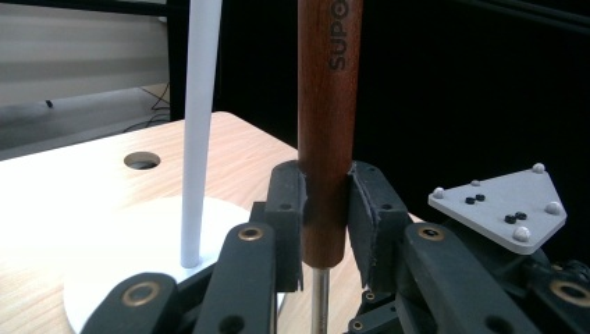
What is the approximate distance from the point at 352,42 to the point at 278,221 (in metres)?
0.052

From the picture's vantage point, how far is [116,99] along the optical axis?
1.998m

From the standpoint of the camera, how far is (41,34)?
47.38 inches

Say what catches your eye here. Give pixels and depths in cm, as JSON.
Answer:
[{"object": "wooden handle", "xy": [329, 139], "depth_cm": 8.9}]

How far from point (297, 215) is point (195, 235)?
0.236 metres

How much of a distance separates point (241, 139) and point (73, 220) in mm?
304

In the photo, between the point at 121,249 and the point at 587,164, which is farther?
the point at 587,164

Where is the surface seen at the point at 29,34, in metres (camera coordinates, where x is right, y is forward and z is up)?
(-1.037, 1.174, 0.521)

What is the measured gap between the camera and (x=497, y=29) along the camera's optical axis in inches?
24.66

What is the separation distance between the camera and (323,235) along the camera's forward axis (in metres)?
0.103

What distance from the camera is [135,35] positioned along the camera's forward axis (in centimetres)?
152.3

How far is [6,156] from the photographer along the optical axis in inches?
52.20

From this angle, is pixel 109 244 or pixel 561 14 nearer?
pixel 109 244

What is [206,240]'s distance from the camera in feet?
1.123

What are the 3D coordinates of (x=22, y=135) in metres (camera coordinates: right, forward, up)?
(-1.335, 1.469, 0.155)

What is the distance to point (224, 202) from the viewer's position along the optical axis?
1.313ft

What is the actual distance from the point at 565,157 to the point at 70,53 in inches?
69.29

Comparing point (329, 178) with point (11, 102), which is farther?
point (11, 102)
